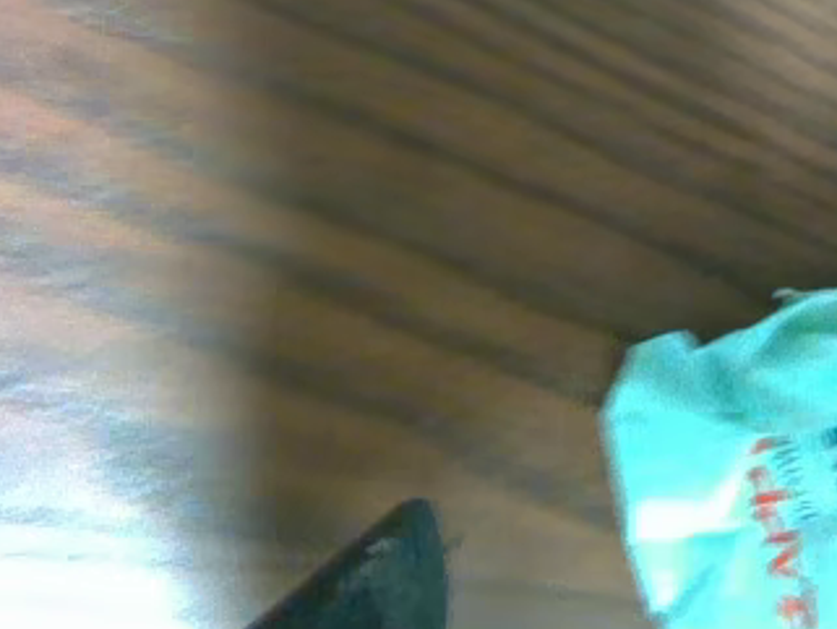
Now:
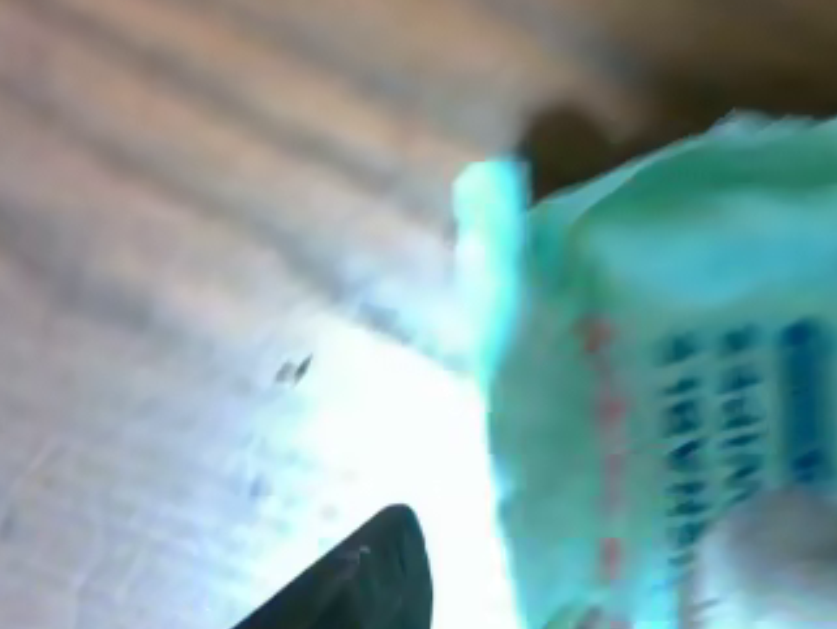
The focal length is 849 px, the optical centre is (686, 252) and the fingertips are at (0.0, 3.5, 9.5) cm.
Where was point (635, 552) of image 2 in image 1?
[827, 590]
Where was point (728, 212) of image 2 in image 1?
[821, 347]
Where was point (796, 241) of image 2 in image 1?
out of view
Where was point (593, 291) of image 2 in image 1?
[769, 408]
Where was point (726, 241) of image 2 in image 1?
[832, 364]
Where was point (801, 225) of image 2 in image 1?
out of view
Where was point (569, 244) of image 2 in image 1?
[746, 376]
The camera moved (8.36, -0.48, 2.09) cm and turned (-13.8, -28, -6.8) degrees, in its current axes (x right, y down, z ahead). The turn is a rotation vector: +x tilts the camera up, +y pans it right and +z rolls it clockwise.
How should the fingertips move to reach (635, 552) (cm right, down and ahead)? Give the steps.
In image 1: (827, 590)
Lens distortion: small
Corrected for the turn = (827, 590) rotated by (13.8, 28, 6.8) degrees = (1264, 456)
Parallax in x = 1264 - 635 = 629 px
Pixels from centre = 1264 - 686 = 578 px
Depth = (focal length * move right - pixels from centre * move ahead) / parallax = (849 * 8.36 - 578 * 2.09) / 629 = (7097.64 - 1208.02) / 629 = 5889.62 / 629 = 9.4 cm
Right of the camera = (x - centre x) * depth / focal length = (635 - 686) * 9.4 / 849 = -0.6 cm
Down from the camera = (y - centre y) * depth / focal length = (552 - 252) * 9.4 / 849 = 3.3 cm
From the fingertips = (right, down, depth) - fingertips = (-0.6, 3.3, 9.4) - (0.0, 3.5, 9.5) = (-0.6, -0.2, -0.1) cm
Between the fingers? yes
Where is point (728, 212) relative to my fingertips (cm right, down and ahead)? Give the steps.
In image 1: (821, 347)
Lens distortion: small
Corrected for the turn = (821, 347) rotated by (13.8, 28, 6.8) degrees = (1324, 184)
Parallax in x = 1324 - 728 = 596 px
Pixels from centre = 1324 - 686 = 638 px
Depth = (focal length * move right - pixels from centre * move ahead) / parallax = (849 * 8.36 - 638 * 2.09) / 596 = (7097.64 - 1333.42) / 596 = 5764.22 / 596 = 9.7 cm
Right of the camera = (x - centre x) * depth / focal length = (728 - 686) * 9.7 / 849 = 0.5 cm
Down from the camera = (y - centre y) * depth / focal length = (212 - 252) * 9.7 / 849 = -0.5 cm
From the fingertips = (right, down, depth) - fingertips = (0.5, -0.5, 9.7) - (0.0, 3.5, 9.5) = (0.5, -4.0, 0.2) cm
Between the fingers? no
